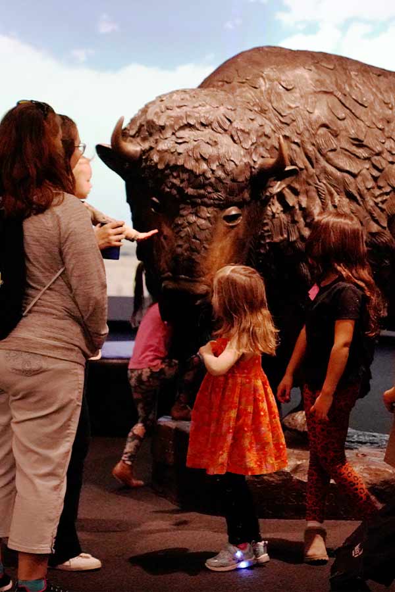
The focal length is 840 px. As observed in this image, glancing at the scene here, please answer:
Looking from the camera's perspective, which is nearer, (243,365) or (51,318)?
(51,318)

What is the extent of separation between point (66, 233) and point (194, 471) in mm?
1829

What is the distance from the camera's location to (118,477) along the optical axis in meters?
4.39

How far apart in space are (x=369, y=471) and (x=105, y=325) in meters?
1.81

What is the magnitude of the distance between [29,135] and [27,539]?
1.26 metres

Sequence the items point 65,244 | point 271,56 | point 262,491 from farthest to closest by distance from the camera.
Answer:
point 271,56
point 262,491
point 65,244

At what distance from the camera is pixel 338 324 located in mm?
3113

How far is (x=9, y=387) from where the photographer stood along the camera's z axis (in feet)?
8.68

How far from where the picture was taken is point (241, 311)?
10.5 ft

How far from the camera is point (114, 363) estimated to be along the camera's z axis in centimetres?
572

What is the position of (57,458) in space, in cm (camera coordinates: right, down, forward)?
(-44, 51, 266)

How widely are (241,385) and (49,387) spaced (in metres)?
0.85

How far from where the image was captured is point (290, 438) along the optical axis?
14.7ft

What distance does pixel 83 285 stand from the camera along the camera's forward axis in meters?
2.64

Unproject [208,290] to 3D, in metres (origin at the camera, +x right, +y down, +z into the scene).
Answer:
(0.05, -0.03, 3.96)

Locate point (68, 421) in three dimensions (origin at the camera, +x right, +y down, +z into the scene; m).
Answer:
(-0.41, 0.40, 2.68)

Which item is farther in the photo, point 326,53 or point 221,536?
point 326,53

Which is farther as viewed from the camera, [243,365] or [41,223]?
[243,365]

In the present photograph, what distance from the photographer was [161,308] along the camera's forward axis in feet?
14.0

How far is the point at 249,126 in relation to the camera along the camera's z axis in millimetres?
4254

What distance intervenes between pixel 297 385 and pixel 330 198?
1.09m

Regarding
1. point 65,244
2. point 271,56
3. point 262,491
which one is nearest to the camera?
point 65,244

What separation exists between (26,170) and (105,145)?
5.84 ft
